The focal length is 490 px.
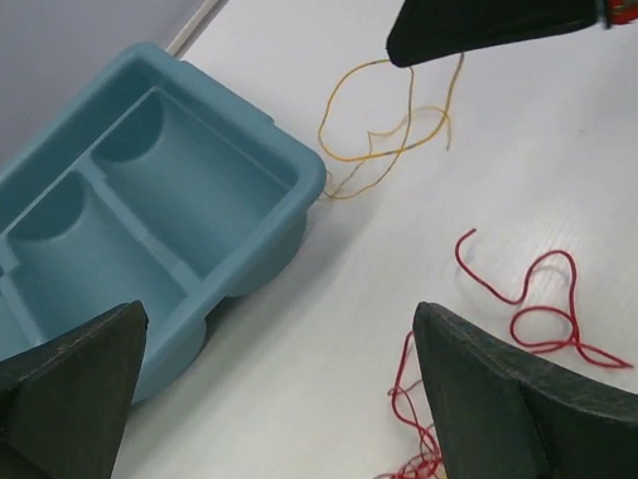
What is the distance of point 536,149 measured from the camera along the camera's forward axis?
0.41m

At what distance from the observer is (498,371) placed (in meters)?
0.09

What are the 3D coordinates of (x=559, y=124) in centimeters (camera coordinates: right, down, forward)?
(19.9, -9.5, 41.9)

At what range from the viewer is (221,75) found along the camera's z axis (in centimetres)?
57.9

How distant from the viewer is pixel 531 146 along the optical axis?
417mm

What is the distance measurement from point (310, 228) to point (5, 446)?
14.75 inches

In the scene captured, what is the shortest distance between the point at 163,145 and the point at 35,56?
165 millimetres

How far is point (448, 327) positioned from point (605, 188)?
12.76 inches

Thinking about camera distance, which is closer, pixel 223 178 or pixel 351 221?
pixel 351 221

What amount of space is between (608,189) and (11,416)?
41.1 cm

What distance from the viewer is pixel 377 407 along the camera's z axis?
0.36m

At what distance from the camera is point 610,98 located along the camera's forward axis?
41.5 centimetres

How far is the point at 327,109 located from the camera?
1.655ft

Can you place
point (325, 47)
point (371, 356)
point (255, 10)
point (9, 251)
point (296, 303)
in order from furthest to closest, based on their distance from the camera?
point (255, 10)
point (325, 47)
point (9, 251)
point (296, 303)
point (371, 356)

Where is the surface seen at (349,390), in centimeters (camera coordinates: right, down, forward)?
(2.3, 11.4, 37.2)

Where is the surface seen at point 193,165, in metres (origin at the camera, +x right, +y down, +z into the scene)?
(-0.131, -0.076, 0.511)

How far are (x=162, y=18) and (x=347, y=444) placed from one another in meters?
0.55

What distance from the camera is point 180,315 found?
0.34m

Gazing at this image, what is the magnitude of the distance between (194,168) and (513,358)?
0.45 m

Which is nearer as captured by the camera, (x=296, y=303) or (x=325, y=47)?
(x=296, y=303)

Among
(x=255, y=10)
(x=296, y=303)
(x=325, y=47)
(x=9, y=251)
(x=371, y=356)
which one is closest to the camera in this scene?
(x=371, y=356)

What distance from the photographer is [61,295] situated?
18.32 inches
